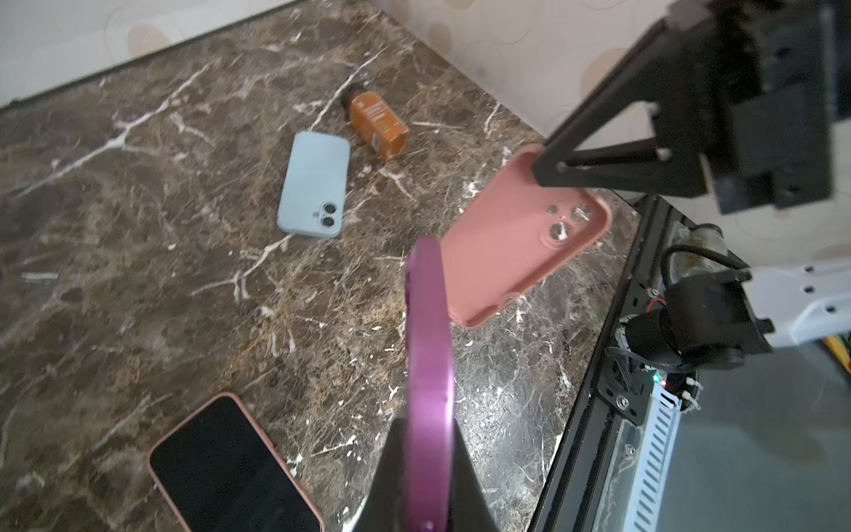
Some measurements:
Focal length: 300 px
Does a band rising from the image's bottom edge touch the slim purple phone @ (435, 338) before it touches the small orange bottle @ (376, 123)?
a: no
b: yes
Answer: b
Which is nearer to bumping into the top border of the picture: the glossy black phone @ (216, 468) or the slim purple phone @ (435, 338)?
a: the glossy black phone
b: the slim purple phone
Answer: b
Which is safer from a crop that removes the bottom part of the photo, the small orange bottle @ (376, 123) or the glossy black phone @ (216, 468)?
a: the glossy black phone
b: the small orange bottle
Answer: b
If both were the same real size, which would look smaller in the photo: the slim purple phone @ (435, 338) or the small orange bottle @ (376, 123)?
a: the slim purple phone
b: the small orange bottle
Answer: b
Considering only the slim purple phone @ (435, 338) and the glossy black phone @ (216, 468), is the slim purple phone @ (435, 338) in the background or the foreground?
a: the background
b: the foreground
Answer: b
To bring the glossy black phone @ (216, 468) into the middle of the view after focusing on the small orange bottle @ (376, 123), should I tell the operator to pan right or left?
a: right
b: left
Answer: b
